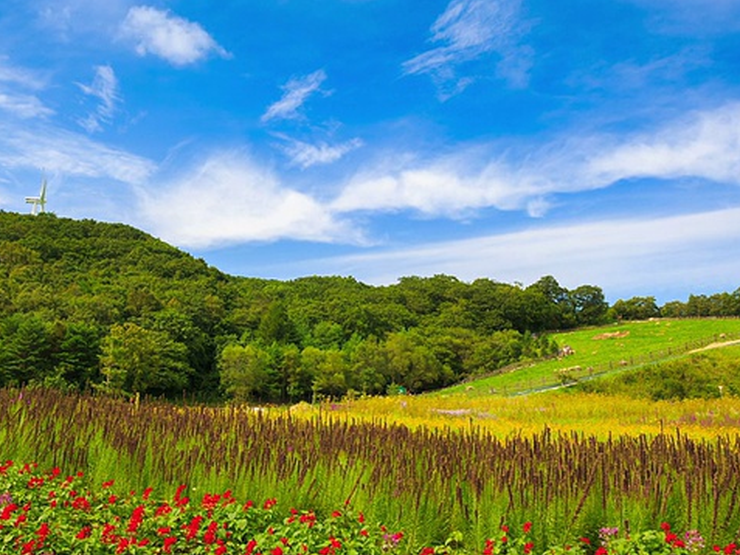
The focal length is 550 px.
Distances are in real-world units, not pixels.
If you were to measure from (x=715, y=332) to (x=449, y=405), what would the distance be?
139 ft

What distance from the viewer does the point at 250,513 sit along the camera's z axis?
423 centimetres

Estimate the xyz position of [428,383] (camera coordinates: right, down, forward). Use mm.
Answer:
(7384, 13376, 69320)

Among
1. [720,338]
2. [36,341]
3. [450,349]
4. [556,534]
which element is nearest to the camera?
[556,534]

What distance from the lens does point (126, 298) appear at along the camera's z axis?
7527 centimetres

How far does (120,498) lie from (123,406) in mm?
3541

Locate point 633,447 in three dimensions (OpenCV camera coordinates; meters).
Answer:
(2.49, 1.61, 5.26)

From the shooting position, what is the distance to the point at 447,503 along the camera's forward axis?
14.1 feet

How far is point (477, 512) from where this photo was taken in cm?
403

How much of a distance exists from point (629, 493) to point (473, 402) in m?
17.3

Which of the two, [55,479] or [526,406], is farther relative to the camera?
[526,406]

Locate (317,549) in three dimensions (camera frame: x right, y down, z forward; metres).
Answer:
(-0.36, 1.84, 3.70)

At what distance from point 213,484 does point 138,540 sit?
3.68 ft

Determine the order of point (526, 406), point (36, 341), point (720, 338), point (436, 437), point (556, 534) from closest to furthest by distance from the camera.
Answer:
point (556, 534)
point (436, 437)
point (526, 406)
point (720, 338)
point (36, 341)

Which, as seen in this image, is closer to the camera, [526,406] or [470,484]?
[470,484]

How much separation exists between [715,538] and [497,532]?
138 centimetres

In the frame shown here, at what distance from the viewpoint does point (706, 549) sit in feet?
11.5

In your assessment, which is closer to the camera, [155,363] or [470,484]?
[470,484]

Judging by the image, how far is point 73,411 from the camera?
7.46 meters

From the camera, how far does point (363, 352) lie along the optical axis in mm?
70060

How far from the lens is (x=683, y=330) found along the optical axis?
184 ft

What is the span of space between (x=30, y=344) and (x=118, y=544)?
194ft

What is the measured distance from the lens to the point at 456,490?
436 centimetres
